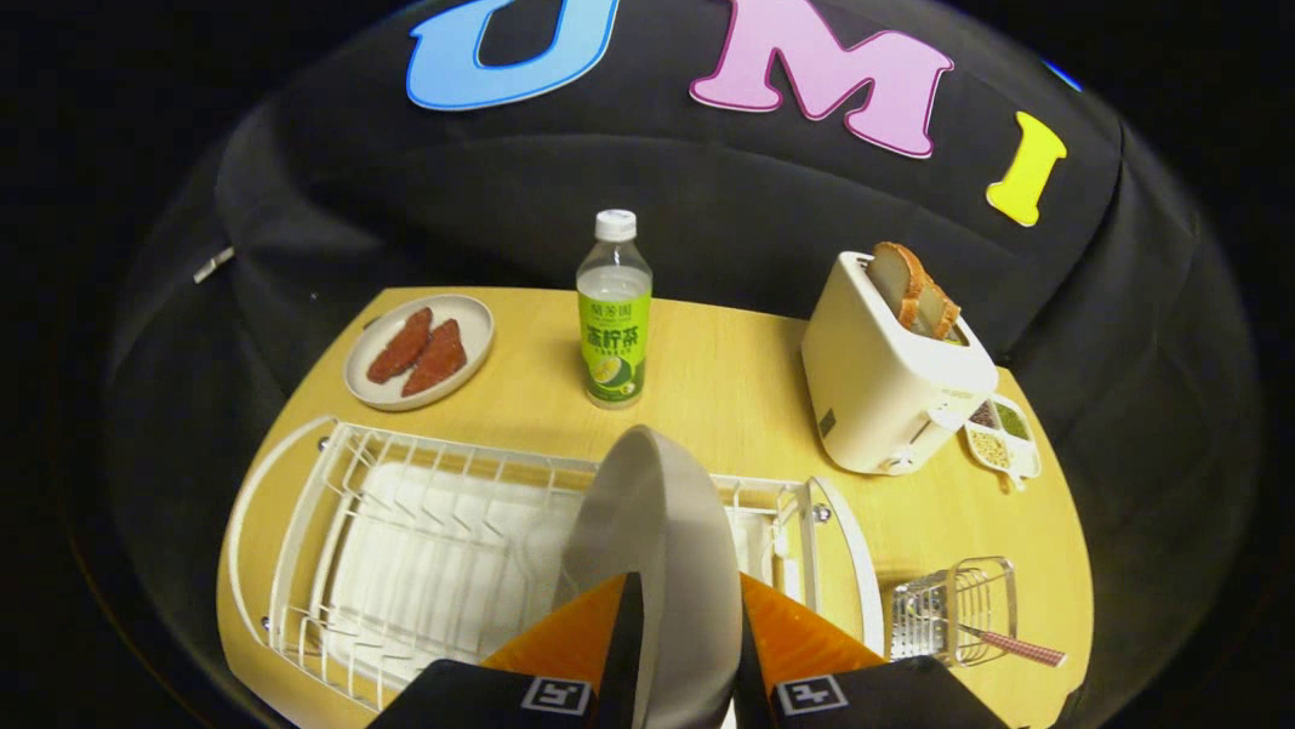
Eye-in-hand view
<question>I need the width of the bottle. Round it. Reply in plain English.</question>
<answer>6cm wide.</answer>
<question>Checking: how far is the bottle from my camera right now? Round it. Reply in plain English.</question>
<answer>Estimated at 29cm.</answer>
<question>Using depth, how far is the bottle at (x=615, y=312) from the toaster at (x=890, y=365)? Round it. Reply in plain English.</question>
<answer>I'd say 22cm.</answer>
